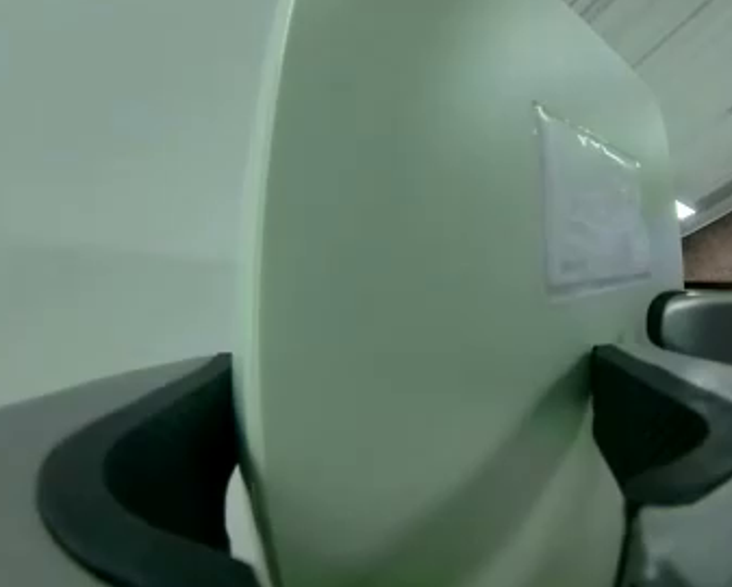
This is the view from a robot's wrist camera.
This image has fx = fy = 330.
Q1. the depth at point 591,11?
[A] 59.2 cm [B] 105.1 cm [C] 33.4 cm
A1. B

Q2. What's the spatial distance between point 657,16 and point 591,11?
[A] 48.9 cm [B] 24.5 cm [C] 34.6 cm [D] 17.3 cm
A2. A

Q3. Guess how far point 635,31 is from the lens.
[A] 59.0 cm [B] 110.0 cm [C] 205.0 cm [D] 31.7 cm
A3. B

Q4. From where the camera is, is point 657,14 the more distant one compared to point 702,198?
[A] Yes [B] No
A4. B

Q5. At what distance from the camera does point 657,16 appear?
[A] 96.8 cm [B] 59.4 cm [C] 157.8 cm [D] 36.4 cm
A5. A

